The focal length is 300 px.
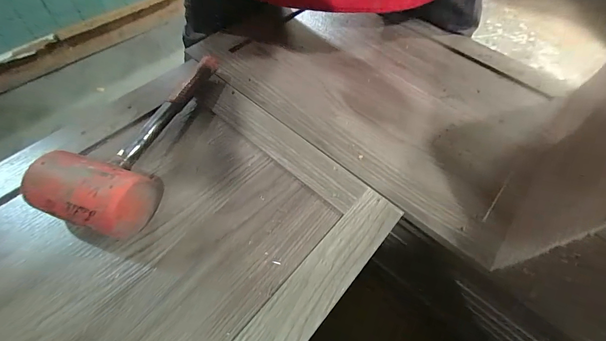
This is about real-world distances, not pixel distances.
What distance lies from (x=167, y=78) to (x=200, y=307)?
34.3cm

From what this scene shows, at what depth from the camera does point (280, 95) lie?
44.8cm

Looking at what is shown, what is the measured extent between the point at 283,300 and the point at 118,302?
158 millimetres

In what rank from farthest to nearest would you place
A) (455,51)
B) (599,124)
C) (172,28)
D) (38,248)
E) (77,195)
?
(172,28)
(455,51)
(599,124)
(38,248)
(77,195)

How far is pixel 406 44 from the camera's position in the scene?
541 millimetres

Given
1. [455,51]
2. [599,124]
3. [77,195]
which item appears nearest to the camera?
[77,195]

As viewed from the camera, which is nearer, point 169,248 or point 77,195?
point 77,195

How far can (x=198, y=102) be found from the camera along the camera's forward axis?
1.396ft

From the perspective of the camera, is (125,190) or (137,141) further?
(137,141)

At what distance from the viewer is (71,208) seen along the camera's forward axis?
0.279m

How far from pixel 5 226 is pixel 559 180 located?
2.042 ft

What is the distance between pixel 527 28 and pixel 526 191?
1266mm

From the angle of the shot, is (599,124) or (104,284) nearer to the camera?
(104,284)

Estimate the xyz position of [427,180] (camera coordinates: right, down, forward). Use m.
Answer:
(0.159, 0.013, 0.388)

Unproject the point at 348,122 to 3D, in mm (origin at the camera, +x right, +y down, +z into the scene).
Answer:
(65, -69, 434)

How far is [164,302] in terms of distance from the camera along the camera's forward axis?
11.58 inches

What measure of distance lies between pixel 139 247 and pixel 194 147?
0.137 metres

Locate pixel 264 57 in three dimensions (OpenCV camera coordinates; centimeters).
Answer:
(-6.4, -18.5, 49.9)

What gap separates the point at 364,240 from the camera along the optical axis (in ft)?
1.098

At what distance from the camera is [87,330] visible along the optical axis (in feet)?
0.910

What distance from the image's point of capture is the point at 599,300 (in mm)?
276

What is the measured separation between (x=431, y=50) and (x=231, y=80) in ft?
1.159

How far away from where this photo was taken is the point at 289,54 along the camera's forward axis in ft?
1.677
